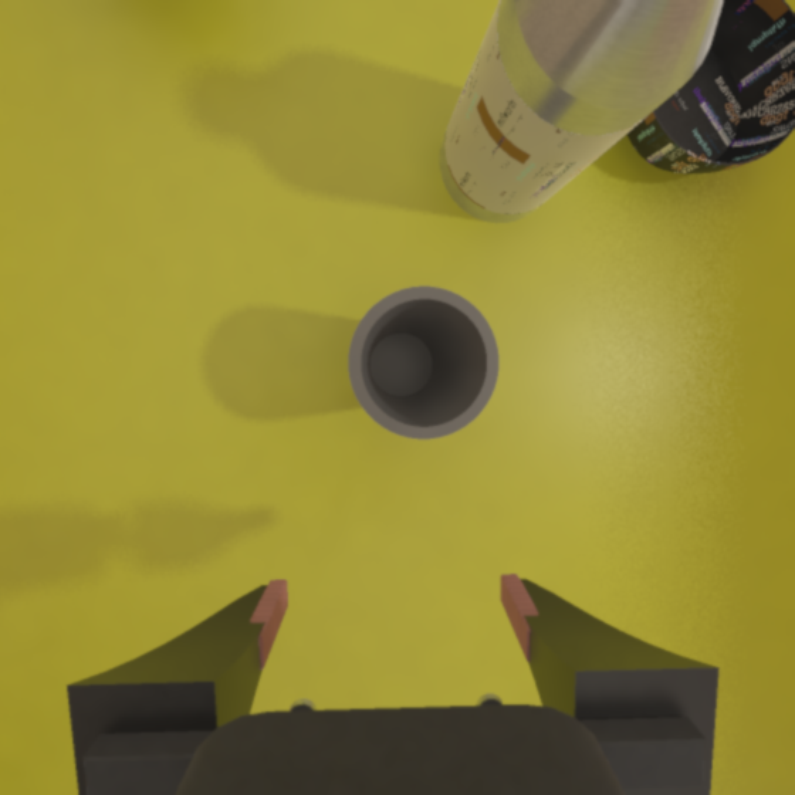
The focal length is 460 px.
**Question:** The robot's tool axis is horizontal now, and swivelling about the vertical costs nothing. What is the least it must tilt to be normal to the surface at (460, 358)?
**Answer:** Roughly 5 degrees

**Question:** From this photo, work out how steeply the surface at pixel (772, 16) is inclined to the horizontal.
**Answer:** Roughly 82 degrees

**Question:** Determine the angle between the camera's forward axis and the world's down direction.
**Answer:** Roughly 7 degrees

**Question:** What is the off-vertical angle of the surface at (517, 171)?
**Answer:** Roughly 0 degrees

